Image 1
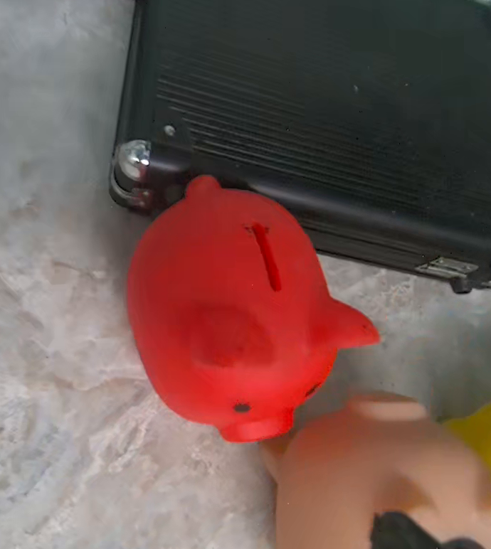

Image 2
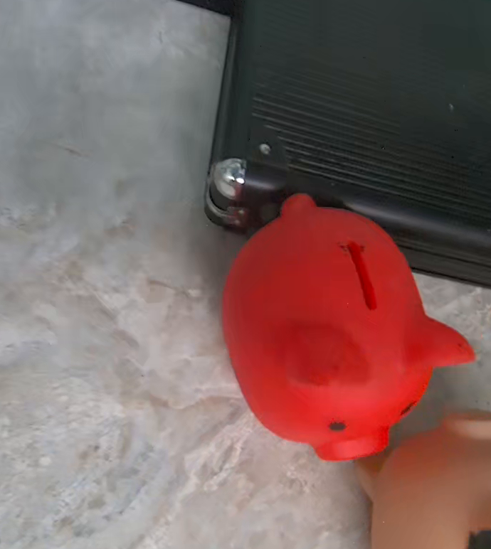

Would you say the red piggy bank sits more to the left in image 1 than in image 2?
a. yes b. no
a
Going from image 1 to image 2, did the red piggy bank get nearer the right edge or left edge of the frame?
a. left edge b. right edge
b
